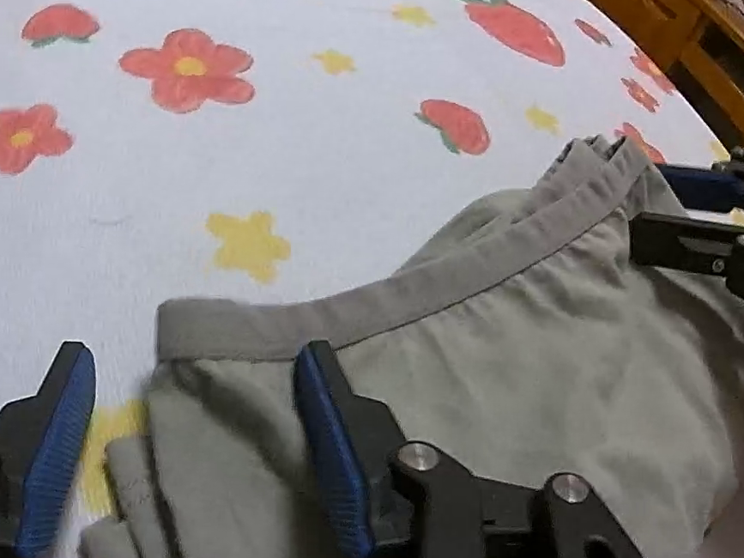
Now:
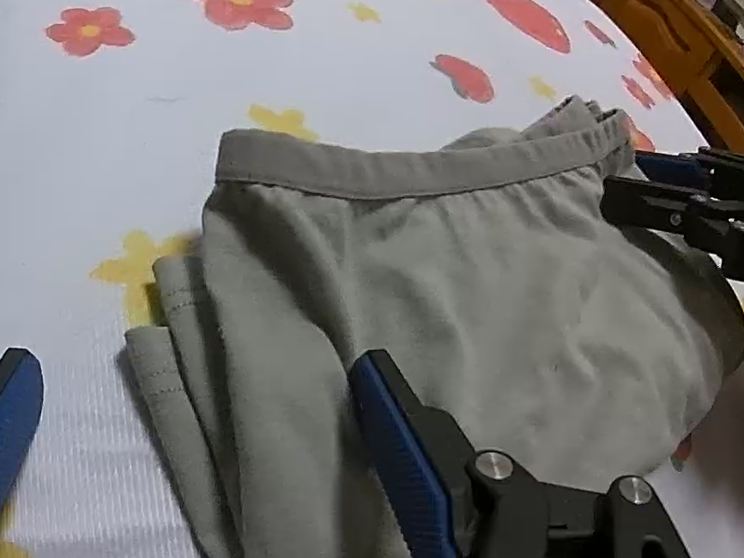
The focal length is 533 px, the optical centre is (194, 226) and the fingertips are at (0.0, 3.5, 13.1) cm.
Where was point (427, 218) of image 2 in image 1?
[406, 349]
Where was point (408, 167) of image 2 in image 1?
[369, 305]
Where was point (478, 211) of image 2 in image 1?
[471, 323]
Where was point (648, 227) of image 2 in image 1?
[686, 271]
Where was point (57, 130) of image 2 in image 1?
out of view
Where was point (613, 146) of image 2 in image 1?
[632, 180]
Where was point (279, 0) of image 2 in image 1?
[236, 63]
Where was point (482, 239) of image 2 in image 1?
[479, 357]
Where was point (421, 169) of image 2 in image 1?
[388, 299]
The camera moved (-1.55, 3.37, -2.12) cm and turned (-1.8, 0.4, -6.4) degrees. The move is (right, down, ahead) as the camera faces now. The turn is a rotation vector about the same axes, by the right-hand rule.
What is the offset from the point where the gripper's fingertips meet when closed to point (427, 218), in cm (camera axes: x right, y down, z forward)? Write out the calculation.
In image 1: (406, 349)
Lens distortion: too large to triangulate
Estimated depth ≈ 14.7 cm
Right of the camera ≈ 6.9 cm
Down from the camera ≈ -0.2 cm
Offset = (right, down, depth) − fingertips = (6.9, -0.2, 14.7) − (0.0, 3.5, 13.1) = (6.9, -3.7, 1.6) cm
Would the fingertips close on that exact spot? no
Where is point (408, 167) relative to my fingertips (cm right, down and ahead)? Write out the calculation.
In image 1: (369, 305)
Lens distortion: small
Without the rotation = (369, 305) rotated by (1.8, -0.4, 6.4) degrees = (355, 306)
Shift in y = 306 − 167 = 139 px
Pixels from centre = 306 − 226 = 80 px
Depth = (focal length × move down − pixels from centre × move ahead) / shift = (533 × 3.37 − 80 × (-2.12)) / 139 = (1796.21 − (-169.6)) / 139 = 1965.81 / 139 = 14.1 cm
Right of the camera ≈ 6.1 cm
Down from the camera ≈ -1.7 cm
Offset = (right, down, depth) − fingertips = (6.1, -1.7, 14.1) − (0.0, 3.5, 13.1) = (6.1, -5.2, 1.0) cm
Would the fingertips close on that exact spot? no
